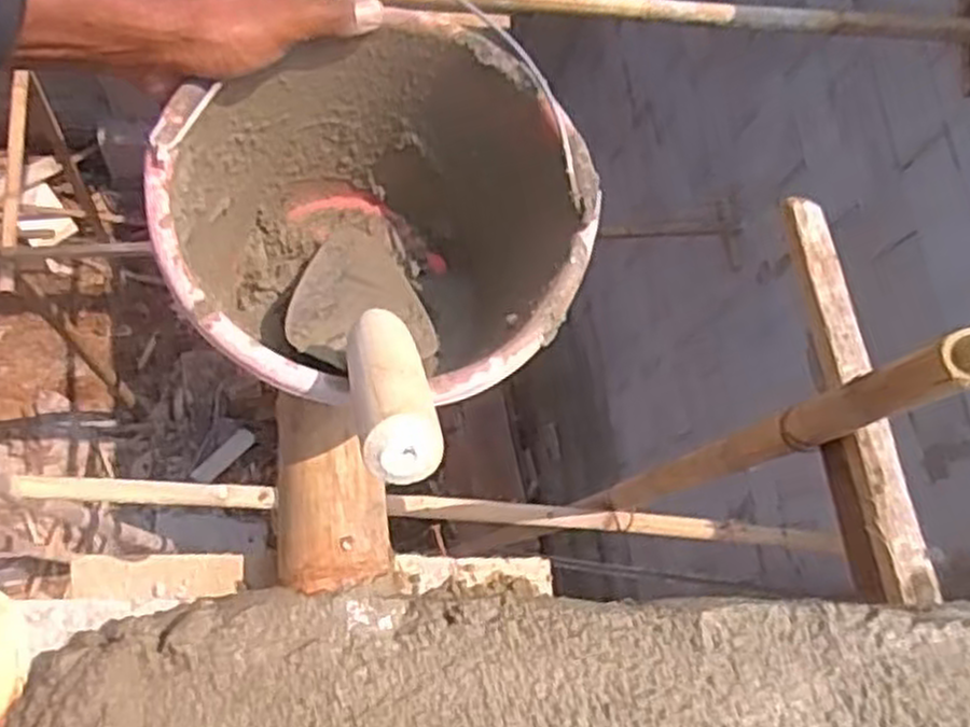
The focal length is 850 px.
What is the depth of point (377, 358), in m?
0.457
